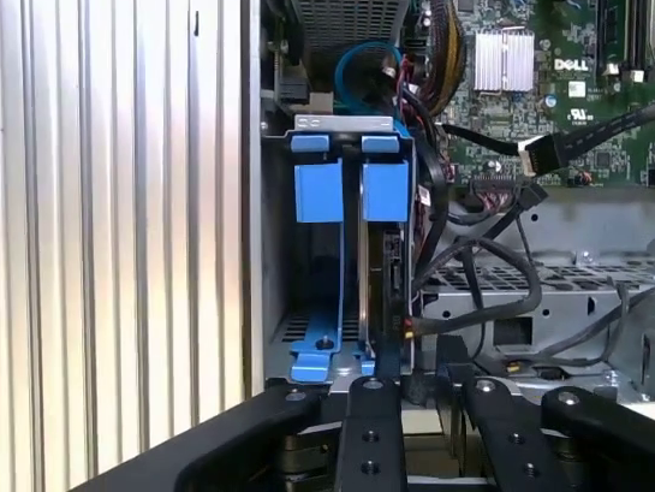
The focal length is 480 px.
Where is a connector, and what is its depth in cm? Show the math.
Location: (542, 154)
Opposite edges: (538, 136), (547, 173)
Size in the image = sqrt((547 - 538)**2 + (173 - 136)**2) = 38 px
Physical size ~ 1.5 cm
Distance from the camera = focal length * physical size / size in the image = 480 * 1.5 / 38 = 18.9 cm
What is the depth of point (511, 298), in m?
0.283
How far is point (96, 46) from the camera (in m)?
0.350
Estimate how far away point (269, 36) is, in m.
0.223
